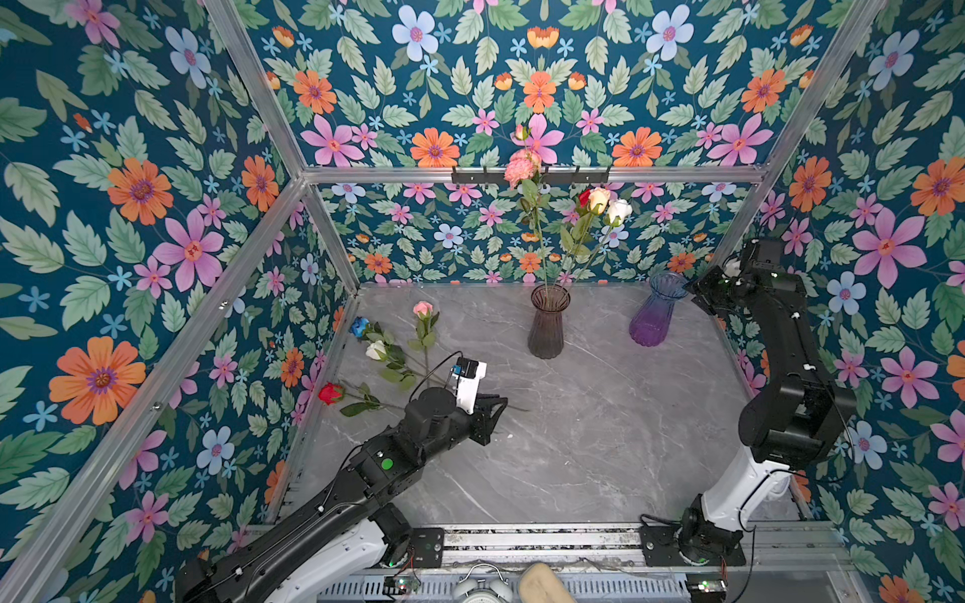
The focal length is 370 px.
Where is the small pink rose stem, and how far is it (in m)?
(425, 339), 1.066 m
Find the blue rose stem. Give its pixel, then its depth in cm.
(360, 327), 105.9 cm
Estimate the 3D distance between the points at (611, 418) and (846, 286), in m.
0.564
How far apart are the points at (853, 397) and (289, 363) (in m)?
1.108
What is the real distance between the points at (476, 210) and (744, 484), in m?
0.872
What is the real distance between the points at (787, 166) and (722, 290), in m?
0.434
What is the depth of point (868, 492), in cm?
71.0
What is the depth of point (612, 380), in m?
1.000
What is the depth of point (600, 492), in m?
0.824
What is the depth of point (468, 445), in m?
0.893
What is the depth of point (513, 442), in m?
0.896
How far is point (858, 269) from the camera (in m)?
0.720
